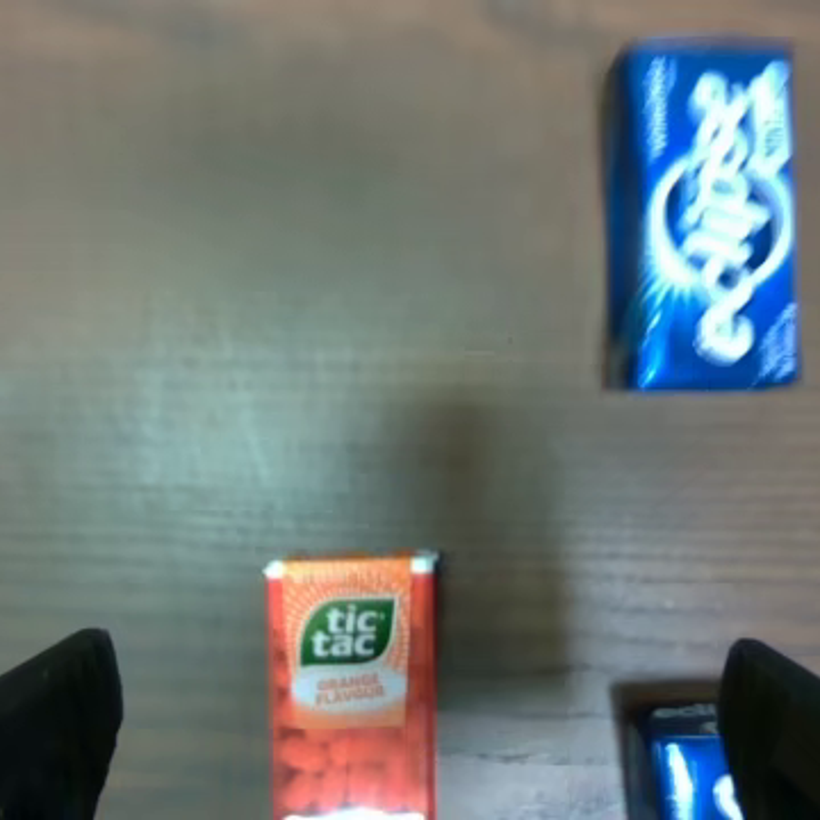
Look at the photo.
The longest measurement of the like pack is around 7.9 cm.
